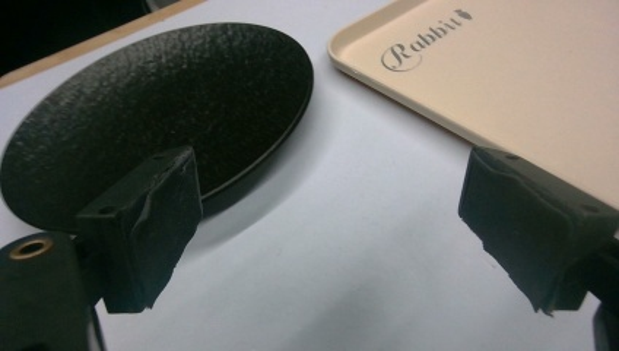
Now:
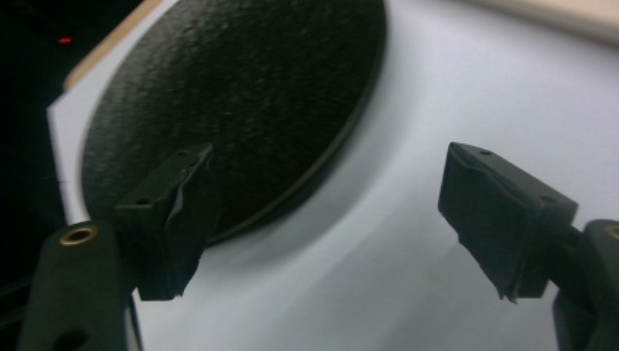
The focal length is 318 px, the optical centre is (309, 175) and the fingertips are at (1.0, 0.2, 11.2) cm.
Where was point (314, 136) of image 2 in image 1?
[244, 155]
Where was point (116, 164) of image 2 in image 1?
[47, 158]
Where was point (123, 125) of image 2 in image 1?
[64, 125]
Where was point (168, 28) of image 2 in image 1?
[131, 57]
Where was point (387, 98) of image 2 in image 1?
[304, 139]
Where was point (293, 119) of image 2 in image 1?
[229, 143]
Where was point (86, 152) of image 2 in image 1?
[15, 143]
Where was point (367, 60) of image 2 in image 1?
[293, 111]
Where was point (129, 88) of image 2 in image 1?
[78, 96]
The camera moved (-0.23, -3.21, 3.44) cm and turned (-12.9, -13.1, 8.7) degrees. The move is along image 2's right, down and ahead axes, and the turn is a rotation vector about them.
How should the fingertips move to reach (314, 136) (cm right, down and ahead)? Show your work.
In image 1: (244, 155)
Lens distortion: small
Without the rotation = (244, 155) rotated by (12.9, 13.1, -8.7) degrees = (309, 87)
Disparity in y = 87 − 136 = -49 px
Pixels from centre = 87 − 175 = -88 px
Depth = (focal length × move down − pixels from centre × move ahead) / disparity = (318 × (-3.21) − (-88) × 3.44) / (-49) = (-1020.78 − (-302.72)) / (-49) = -718.06 / (-49) = 14.7 cm
Right of the camera = (x − centre x) × depth / focal length = (314 − 309) × 14.7 / 318 = 0.2 cm
Down from the camera = (y − centre y) × depth / focal length = (136 − 175) × 14.7 / 318 = -1.8 cm
Offset = (right, down, depth) − fingertips = (0.2, -1.8, 14.7) − (1.0, 0.2, 11.2) = (-0.8, -2.0, 3.5) cm
Between the fingers? no
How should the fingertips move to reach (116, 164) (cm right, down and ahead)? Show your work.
In image 1: (47, 158)
Lens distortion: small
Without the rotation = (47, 158) rotated by (12.9, 13.1, -8.7) degrees = (142, 123)
Disparity in y = 123 − 164 = -41 px
Pixels from centre = 123 − 175 = -52 px
Depth = (focal length × move down − pixels from centre × move ahead) / disparity = (318 × (-3.21) − (-52) × 3.44) / (-41) = (-1020.78 − (-178.88)) / (-41) = -841.9 / (-41) = 20.5 cm
Right of the camera ≈ -12.6 cm
Down from the camera ≈ -0.7 cm
Offset = (right, down, depth) − fingertips = (-12.6, -0.7, 20.5) − (1.0, 0.2, 11.2) = (-13.6, -0.9, 9.3) cm
Between the fingers? no
